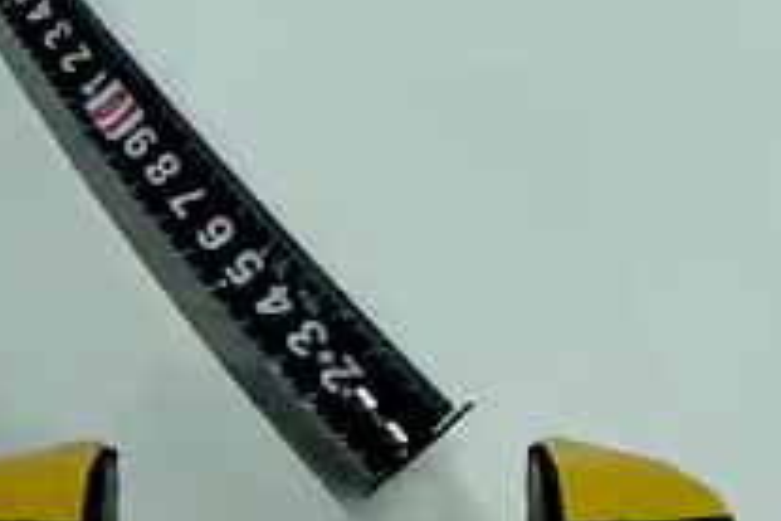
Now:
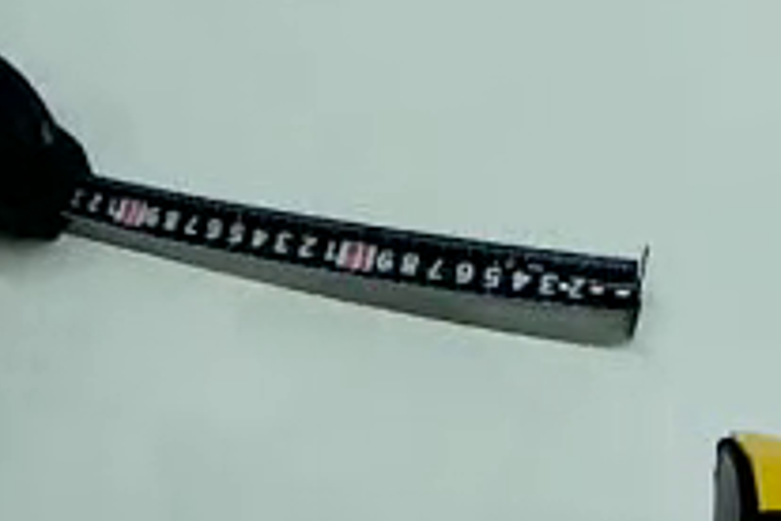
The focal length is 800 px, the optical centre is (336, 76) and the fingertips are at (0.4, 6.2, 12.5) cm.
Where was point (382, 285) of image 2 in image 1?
[109, 171]
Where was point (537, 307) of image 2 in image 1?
[266, 358]
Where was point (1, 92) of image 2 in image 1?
out of view
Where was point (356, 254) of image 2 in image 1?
[115, 108]
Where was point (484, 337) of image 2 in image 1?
[184, 336]
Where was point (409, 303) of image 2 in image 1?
[130, 218]
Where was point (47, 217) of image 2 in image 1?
out of view
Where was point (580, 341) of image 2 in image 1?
[298, 449]
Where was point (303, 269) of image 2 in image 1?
[47, 85]
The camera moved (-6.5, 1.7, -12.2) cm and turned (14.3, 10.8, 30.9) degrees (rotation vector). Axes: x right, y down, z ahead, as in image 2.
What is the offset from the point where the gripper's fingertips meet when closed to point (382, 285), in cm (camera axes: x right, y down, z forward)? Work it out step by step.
Match in image 1: (109, 171)
Lens distortion: small
With the camera's turn undone = (109, 171) rotated by (-14.3, -10.8, -30.9) degrees = (69, 557)
Shift in x = 69 - 382 = -313 px
Pixels from centre = 69 - 336 = -267 px
Depth = (focal length * move right - pixels from centre * move ahead) / shift = (800 * (-6.5) - (-267) * (-12.2)) / (-313) = (-5200 - 3257.4) / (-313) = -8457.4 / (-313) = 27.0 cm
Right of the camera ≈ 1.6 cm
Down from the camera ≈ 7.2 cm
Offset = (right, down, depth) - fingertips = (1.6, 7.2, 27.0) - (0.4, 6.2, 12.5) = (1.2, 1.0, 14.5) cm
Would the fingertips close on that exact spot? no
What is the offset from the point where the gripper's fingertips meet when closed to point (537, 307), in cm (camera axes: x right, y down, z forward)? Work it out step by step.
Match in image 1: (266, 358)
Lens distortion: large, but it has little effect on this depth
With the camera's turn undone = (266, 358) rotated by (-14.3, -10.8, -30.9) degrees = (337, 646)
Shift in y = 646 - 307 = 339 px
Pixels from centre = 646 - 76 = 570 px
Depth = (focal length * move down - pixels from centre * move ahead) / shift = (800 * 1.7 - 570 * (-12.2)) / 339 = (1360 - (-6954)) / 339 = 8314 / 339 = 24.5 cm
Right of the camera ≈ 6.5 cm
Down from the camera ≈ 7.5 cm
Offset = (right, down, depth) - fingertips = (6.5, 7.5, 24.5) - (0.4, 6.2, 12.5) = (6.1, 1.3, 12.0) cm
Would the fingertips close on that exact spot? no
